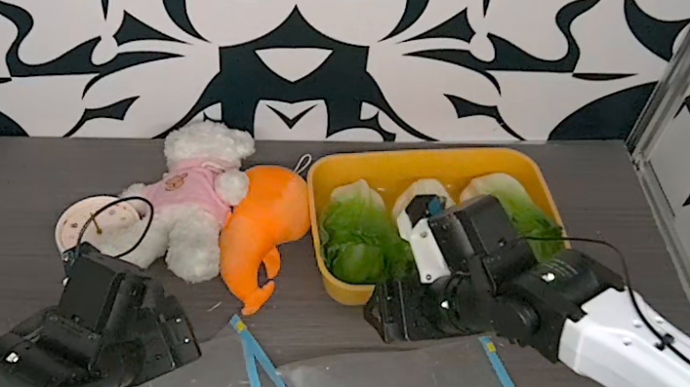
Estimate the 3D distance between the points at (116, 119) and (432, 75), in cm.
52.3
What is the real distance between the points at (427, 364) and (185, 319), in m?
0.41
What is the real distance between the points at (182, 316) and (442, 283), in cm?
25.5
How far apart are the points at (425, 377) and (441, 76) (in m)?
0.49
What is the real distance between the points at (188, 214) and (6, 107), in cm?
41.4
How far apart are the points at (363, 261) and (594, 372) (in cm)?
48.9
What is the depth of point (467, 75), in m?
1.18
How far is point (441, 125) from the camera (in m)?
1.26
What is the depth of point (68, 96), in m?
1.20
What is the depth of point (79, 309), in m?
0.58
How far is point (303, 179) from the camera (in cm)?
109.3
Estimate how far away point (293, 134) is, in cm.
126.1
